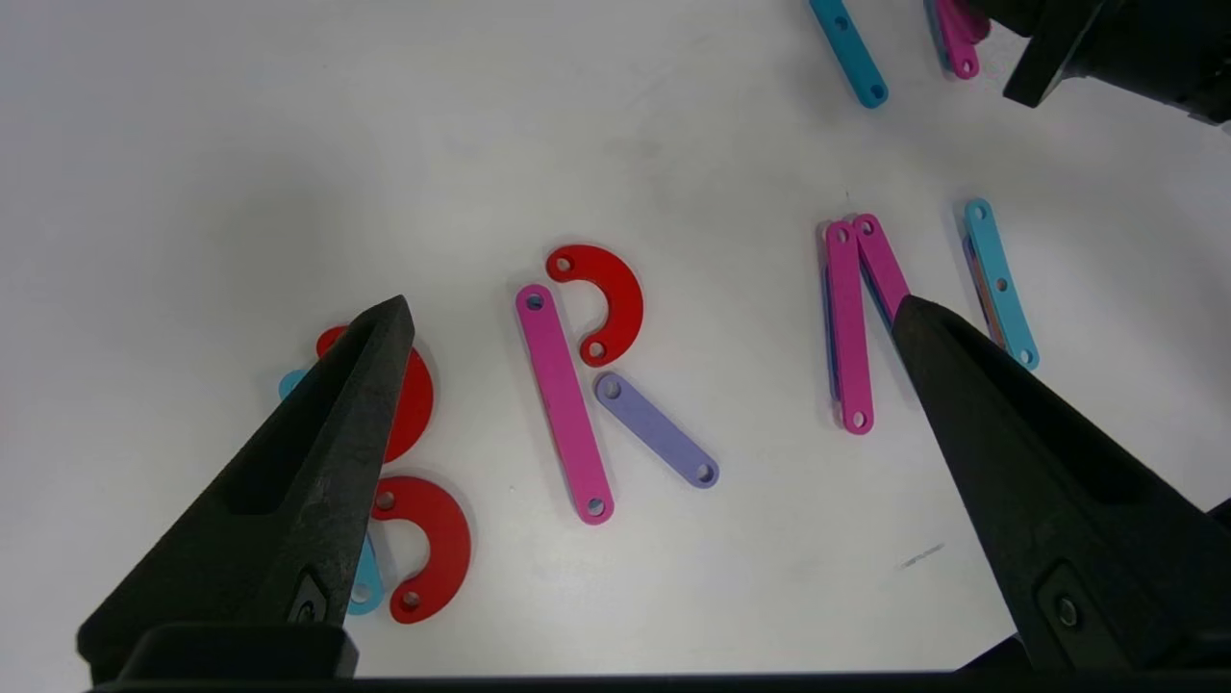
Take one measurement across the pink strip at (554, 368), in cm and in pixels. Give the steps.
True size: about 13.3 cm
Edges: (530, 284), (598, 523)
Size in pixels = sqrt((598 - 530)^2 + (523 - 284)^2) = 248 px
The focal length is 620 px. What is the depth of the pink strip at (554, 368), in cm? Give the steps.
Depth = focal length * true size / size in pixels = 620 * 13.3 / 248 = 33.2 cm
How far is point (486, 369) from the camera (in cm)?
33.1
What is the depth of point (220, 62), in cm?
31.6
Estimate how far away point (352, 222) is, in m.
0.322
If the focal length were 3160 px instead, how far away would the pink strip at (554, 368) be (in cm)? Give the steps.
Depth = focal length * true size / size in pixels = 3160 * 13.3 / 248 = 169.5 cm
